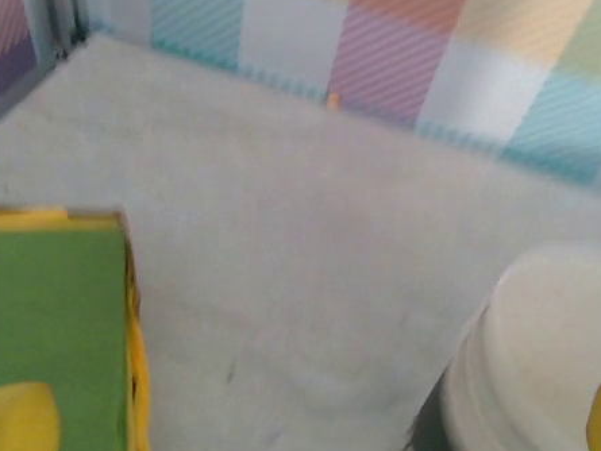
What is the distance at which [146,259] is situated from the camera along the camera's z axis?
0.335 meters

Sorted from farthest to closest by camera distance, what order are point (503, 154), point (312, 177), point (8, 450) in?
point (503, 154) > point (312, 177) > point (8, 450)

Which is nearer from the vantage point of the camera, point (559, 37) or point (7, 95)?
point (559, 37)

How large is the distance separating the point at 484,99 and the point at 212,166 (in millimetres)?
243

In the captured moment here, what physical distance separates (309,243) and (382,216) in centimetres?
6.5

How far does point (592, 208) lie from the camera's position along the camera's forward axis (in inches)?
17.46

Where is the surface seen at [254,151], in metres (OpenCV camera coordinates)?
(-0.035, -0.058, 0.414)

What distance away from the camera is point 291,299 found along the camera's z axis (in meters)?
0.335

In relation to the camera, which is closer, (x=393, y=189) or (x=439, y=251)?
(x=439, y=251)

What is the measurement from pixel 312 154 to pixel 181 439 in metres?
0.235

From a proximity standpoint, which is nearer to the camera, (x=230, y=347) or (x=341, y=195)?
(x=230, y=347)

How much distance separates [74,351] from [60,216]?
0.253 feet

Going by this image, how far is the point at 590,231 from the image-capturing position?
424mm

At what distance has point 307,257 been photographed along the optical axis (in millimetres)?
357

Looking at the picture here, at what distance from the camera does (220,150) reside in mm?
408

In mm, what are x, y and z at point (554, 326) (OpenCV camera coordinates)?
(94, 37, 192)

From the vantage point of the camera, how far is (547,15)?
39.2 centimetres

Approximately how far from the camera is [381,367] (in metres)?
0.315

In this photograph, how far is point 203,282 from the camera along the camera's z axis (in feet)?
1.087

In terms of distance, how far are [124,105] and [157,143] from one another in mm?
50

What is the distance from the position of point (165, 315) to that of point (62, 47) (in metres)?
0.319

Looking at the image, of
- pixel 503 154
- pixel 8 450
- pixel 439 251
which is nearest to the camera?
pixel 8 450

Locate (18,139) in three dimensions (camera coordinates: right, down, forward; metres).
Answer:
(-0.200, -0.061, 0.379)
